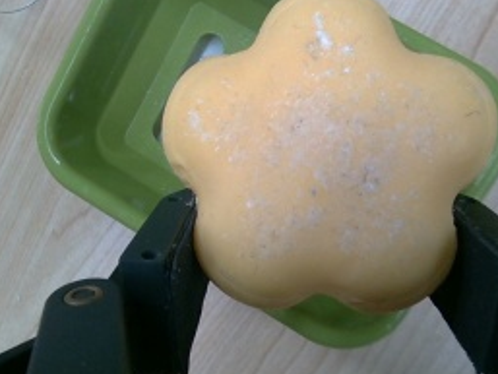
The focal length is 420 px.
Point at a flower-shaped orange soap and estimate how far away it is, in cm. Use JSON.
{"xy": [328, 126], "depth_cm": 7.2}
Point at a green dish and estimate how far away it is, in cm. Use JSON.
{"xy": [152, 20], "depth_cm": 14.5}
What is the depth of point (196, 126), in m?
0.08
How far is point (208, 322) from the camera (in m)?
0.17
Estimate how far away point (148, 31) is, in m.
0.14
